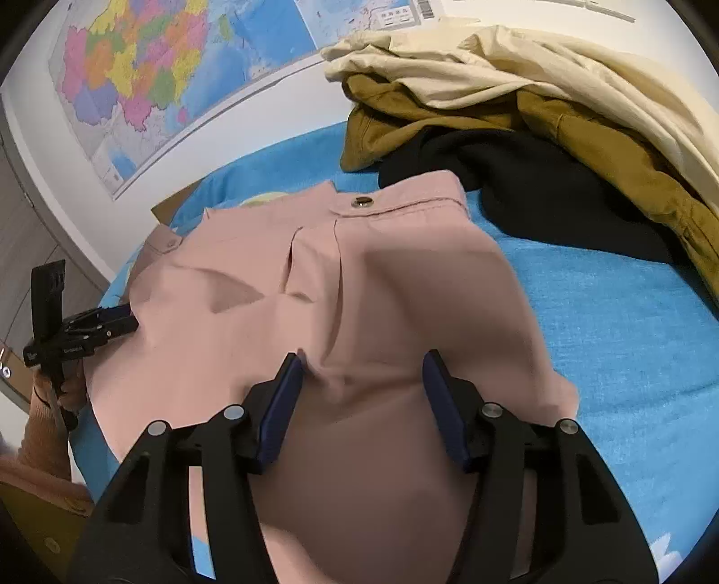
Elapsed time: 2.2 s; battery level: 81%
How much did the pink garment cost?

I can't tell the price of the pink garment from a photo.

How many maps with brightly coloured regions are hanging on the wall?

There is one map with brightly coloured regions on the wall.

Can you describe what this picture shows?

A pink garment is spread on a blue cloth between two black gripper fingers, with cream, brown and black fabrics heaped behind it, a colourful map on the wall, and a hand holding another black gripper at the left.

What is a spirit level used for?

A spirit level is used to check whether a surface is perfectly horizontal or vertical.

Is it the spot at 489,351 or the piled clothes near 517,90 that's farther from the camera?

The piled clothes near 517,90.

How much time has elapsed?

The elapsed time is 2.2 s.

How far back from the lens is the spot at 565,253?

About 14.1 centimeters.

